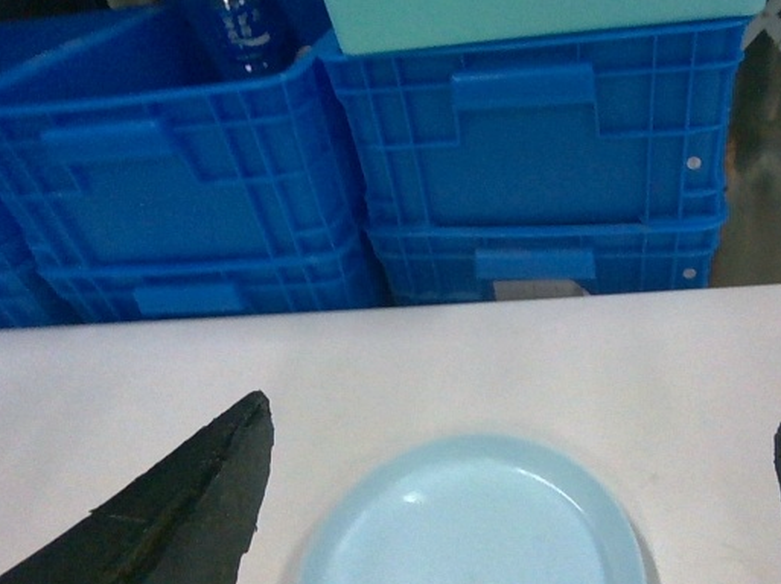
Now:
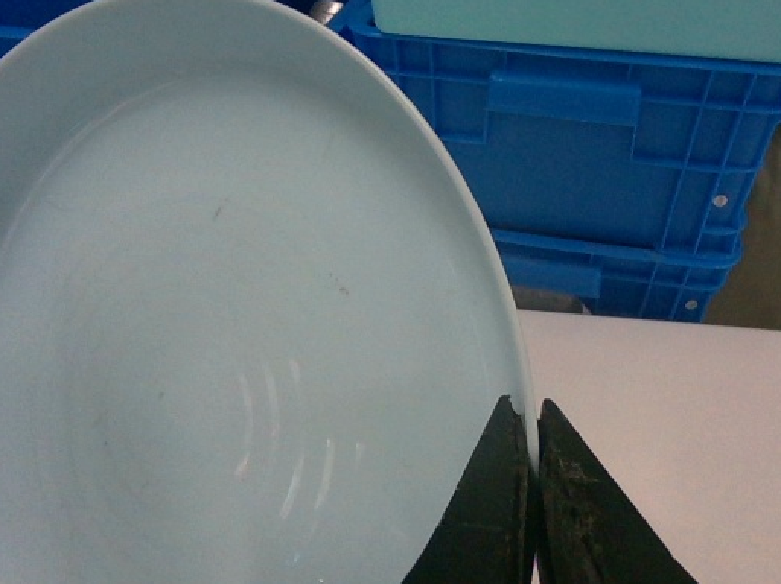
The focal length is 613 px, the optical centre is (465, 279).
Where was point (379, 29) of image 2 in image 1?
[346, 53]
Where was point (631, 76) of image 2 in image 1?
[580, 55]
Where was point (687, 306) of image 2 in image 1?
[685, 275]
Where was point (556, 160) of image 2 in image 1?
[529, 149]
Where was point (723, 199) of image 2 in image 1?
[697, 161]
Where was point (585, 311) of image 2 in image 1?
[586, 293]
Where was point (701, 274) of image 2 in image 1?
[691, 239]
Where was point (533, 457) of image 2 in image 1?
on the gripper
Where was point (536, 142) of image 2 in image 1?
[507, 134]
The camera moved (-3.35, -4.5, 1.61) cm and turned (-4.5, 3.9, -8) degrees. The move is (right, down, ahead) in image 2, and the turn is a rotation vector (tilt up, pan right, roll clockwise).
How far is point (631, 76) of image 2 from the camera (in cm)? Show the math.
In image 1: (580, 55)
Lens distortion: small
Corrected for the turn = (580, 55) rotated by (4.5, -3.9, 8) degrees = (574, 18)
Disparity in y = 18 − 76 = -58 px
Pixels from centre = 18 − 279 = -261 px
Depth = (focal length × move down − pixels from centre × move ahead) / disparity = (613 × (-4.5) − (-261) × 1.61) / (-58) = (-2758.5 − (-420.21)) / (-58) = -2338.29 / (-58) = 40.3 cm
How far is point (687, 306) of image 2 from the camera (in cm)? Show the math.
In image 1: (685, 275)
Lens distortion: small
Corrected for the turn = (685, 275) rotated by (4.5, -3.9, 8) degrees = (641, 255)
Disparity in y = 255 − 306 = -51 px
Pixels from centre = 255 − 279 = -24 px
Depth = (focal length × move down − pixels from centre × move ahead) / disparity = (613 × (-4.5) − (-24) × 1.61) / (-51) = (-2758.5 − (-38.64)) / (-51) = -2719.86 / (-51) = 53.3 cm
